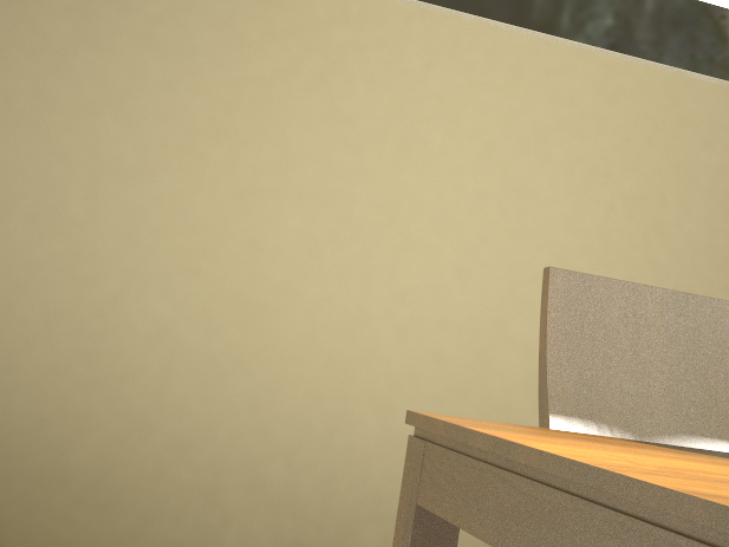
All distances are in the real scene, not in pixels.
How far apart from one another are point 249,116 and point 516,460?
3078 mm

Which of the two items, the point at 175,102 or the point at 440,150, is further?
the point at 440,150

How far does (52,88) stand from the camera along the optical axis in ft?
12.1

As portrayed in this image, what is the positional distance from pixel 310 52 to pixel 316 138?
323 mm

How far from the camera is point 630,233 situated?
14.1 ft

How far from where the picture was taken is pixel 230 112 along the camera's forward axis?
12.7 ft

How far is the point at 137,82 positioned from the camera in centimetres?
378

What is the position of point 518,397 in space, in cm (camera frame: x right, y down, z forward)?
(61, 49, 413)

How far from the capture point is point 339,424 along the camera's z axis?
3933 mm

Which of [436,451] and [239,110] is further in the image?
[239,110]

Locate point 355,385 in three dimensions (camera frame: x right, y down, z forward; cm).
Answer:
(-3, 42, 395)

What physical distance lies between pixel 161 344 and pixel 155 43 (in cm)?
108

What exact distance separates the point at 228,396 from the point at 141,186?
816mm

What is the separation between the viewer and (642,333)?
1.57m

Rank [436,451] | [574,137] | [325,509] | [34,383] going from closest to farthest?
[436,451] < [34,383] < [325,509] < [574,137]

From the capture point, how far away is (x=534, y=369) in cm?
415

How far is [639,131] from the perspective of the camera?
431 centimetres

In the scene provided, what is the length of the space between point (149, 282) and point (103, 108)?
635 millimetres

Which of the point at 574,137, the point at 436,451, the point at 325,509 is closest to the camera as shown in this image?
the point at 436,451

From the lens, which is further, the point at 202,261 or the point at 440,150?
the point at 440,150

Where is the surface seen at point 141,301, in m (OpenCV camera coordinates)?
(-0.79, 0.10, 3.75)

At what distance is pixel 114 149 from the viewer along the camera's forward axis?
148 inches

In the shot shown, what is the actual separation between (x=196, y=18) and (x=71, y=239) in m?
0.92
